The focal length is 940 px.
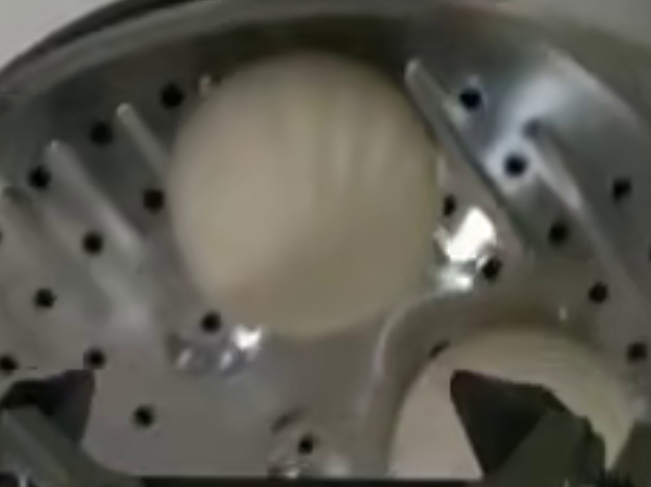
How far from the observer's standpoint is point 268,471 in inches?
12.24

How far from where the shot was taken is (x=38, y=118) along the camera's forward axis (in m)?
0.262

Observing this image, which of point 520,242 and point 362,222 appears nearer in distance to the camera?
point 362,222

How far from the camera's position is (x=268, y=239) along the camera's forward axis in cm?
23.6

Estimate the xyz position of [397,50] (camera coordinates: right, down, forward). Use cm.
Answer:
(2.0, -5.5, 26.8)

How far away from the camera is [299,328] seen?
0.834ft

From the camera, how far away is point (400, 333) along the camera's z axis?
0.301m

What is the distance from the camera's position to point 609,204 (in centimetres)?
29.5

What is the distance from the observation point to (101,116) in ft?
0.869

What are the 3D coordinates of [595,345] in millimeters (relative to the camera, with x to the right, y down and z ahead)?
(83, 31, 308)

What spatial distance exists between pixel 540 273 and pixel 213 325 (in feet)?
0.336

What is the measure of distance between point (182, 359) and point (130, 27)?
0.432 feet

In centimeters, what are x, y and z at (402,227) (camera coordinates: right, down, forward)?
(1.9, -0.4, 24.4)

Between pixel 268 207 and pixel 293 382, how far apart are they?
86 mm

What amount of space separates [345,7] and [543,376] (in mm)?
134

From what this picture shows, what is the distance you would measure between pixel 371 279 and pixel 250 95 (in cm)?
5.7

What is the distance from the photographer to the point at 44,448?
0.546ft

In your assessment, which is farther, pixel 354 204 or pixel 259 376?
pixel 259 376

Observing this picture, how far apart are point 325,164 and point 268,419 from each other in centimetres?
10.5

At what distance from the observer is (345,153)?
0.235 metres

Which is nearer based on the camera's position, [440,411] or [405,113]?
[405,113]
